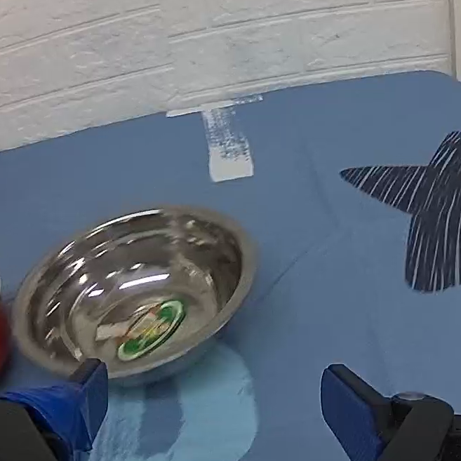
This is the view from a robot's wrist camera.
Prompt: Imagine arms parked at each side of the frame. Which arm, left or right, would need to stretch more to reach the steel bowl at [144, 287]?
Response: right

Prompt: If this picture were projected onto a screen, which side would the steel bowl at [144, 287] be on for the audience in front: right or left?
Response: left

